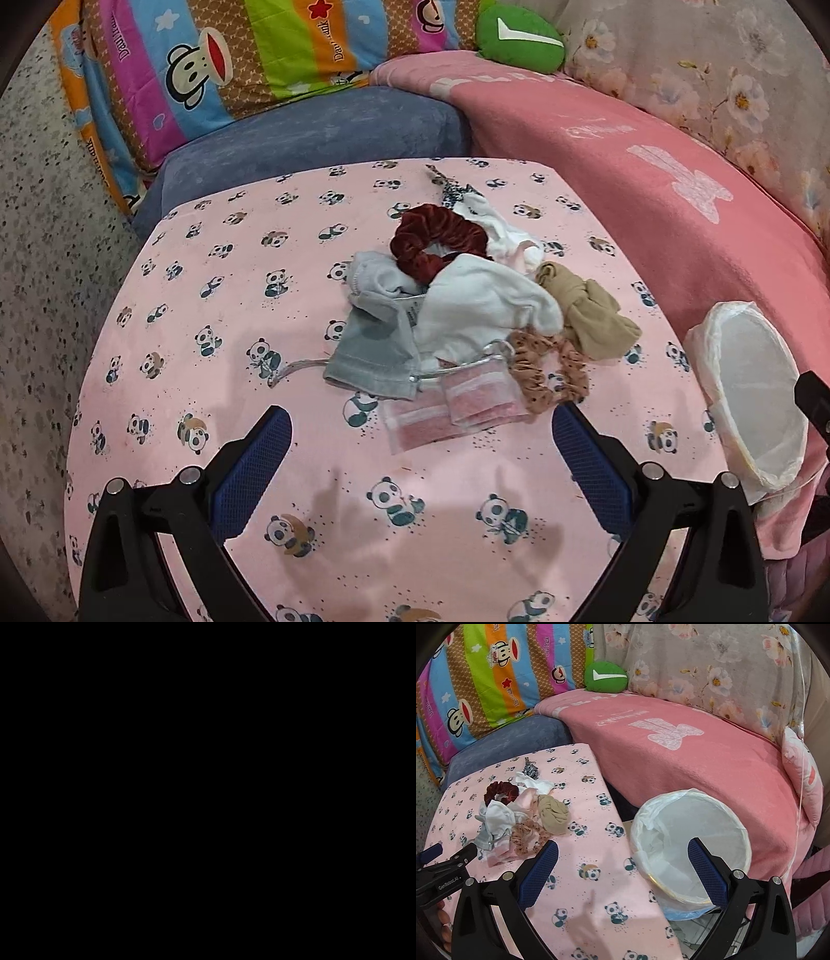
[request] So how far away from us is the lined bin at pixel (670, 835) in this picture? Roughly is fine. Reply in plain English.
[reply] Depth: 44 cm.
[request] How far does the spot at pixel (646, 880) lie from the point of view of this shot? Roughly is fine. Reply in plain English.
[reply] That's 22 cm.
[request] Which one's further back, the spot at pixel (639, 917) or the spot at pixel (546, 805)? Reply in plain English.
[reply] The spot at pixel (546, 805), I'd say.
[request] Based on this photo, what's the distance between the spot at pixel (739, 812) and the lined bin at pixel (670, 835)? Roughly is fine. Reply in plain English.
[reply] About 21 cm.
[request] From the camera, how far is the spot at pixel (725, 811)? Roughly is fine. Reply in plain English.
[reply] Close to 31 cm.
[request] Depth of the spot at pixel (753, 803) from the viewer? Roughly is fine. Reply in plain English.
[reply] The spot at pixel (753, 803) sits about 30 cm away.
